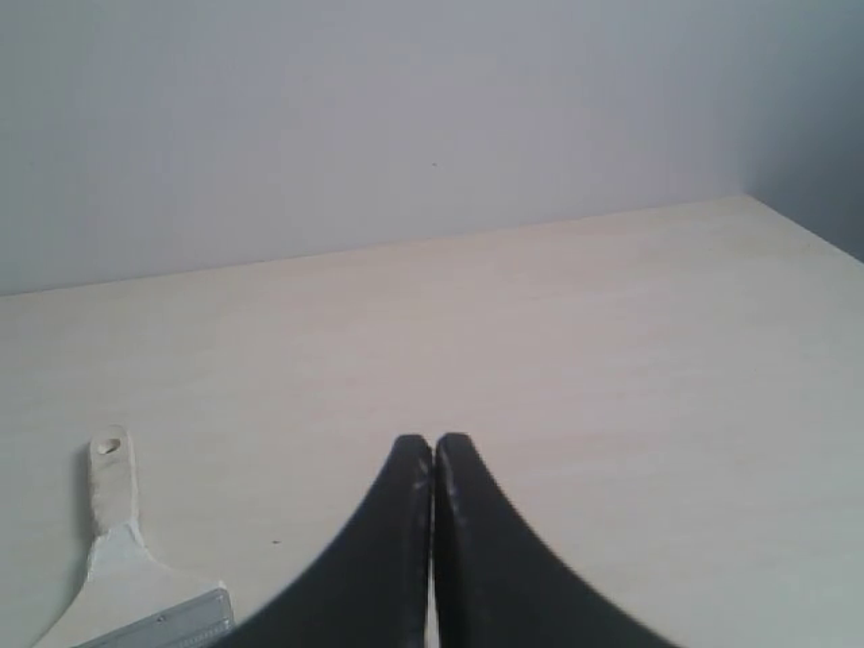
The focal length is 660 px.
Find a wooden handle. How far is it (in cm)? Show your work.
Location: (112, 479)
Endpoints: (89, 481), (135, 478)
Size in the image = sqrt((135 - 89)**2 + (481 - 478)**2) = 46 px
Physical size ~ 2.8 cm
Distance = focal length * physical size / size in the image = 660 * 2.8 / 46 = 40.2 cm
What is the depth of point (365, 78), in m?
0.599
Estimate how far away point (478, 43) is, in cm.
59.9
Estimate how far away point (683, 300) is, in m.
0.549
